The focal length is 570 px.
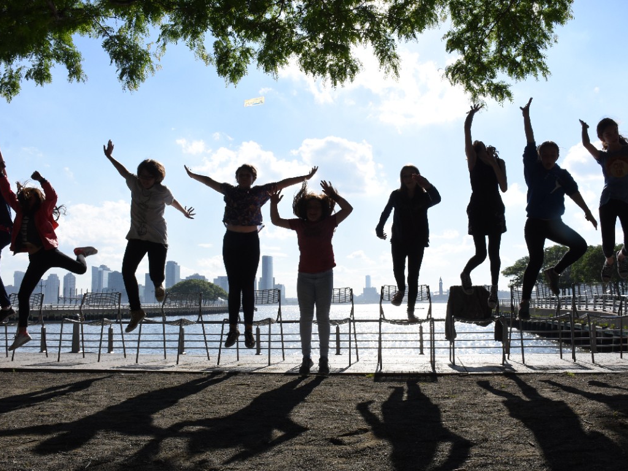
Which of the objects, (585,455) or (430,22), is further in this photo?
(430,22)

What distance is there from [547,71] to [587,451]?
691cm

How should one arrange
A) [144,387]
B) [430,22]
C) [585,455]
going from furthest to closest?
[430,22] → [144,387] → [585,455]

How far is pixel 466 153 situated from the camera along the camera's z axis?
633cm

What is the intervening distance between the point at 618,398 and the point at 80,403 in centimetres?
461

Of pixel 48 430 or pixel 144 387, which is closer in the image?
pixel 48 430

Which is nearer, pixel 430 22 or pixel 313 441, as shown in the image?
pixel 313 441

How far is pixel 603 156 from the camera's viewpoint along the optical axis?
6230 mm

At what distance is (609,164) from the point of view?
612cm

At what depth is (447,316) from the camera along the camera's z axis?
24.9ft

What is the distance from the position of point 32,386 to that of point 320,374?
3226 millimetres

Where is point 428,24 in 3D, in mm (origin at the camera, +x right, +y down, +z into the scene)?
(1660, -3041, 8259)

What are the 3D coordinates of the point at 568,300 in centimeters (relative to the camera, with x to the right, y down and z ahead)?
(2159, 555, 4842)

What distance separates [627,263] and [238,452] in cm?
518

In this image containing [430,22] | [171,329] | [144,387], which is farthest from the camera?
[171,329]

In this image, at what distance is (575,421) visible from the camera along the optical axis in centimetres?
381

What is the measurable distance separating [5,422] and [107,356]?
699 cm

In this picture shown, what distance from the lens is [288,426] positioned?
3962 millimetres

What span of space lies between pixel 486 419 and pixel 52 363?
7.25 meters

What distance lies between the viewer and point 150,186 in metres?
6.61

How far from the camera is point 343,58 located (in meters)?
8.56

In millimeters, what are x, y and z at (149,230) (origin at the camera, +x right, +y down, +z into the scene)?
(-1802, -50, 6330)

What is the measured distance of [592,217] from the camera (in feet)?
20.7
